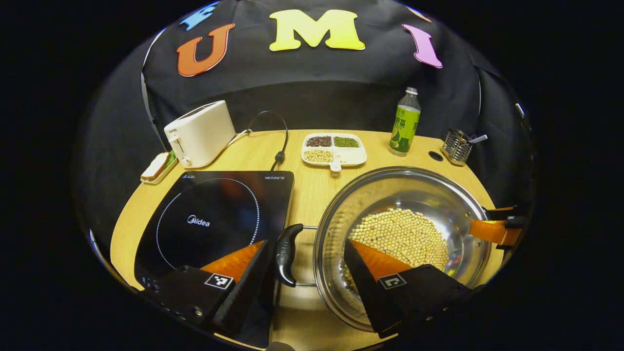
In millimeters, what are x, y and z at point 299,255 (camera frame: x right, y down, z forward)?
(-17, 116, 186)

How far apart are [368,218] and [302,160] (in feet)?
0.685

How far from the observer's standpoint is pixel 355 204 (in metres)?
0.196

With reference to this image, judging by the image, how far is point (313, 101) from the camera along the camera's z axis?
0.483 metres

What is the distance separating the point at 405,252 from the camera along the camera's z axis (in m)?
0.163

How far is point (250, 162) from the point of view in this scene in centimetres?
35.5

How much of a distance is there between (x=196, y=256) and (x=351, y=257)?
0.583 ft

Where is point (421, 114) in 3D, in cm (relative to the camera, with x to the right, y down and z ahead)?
(44.5, -29.8, 46.7)

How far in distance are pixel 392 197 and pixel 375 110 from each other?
0.444 meters

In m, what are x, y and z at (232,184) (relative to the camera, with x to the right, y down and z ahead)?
(-0.129, 0.009, 0.231)

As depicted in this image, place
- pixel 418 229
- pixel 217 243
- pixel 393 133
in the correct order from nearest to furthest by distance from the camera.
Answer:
1. pixel 217 243
2. pixel 418 229
3. pixel 393 133

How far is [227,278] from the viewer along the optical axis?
0.067m

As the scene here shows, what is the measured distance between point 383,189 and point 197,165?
0.426 metres

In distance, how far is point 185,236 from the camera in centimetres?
14.6

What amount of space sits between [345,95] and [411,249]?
1.763 feet

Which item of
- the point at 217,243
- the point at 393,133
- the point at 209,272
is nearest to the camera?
the point at 209,272

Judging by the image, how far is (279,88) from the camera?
1.453 feet

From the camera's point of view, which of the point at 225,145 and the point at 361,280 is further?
the point at 225,145

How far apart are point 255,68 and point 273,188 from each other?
19.46 inches

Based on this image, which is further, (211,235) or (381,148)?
(381,148)

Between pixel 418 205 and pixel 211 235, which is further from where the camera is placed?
pixel 418 205

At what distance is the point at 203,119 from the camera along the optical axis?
29.3 centimetres

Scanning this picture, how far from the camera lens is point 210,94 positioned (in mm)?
422
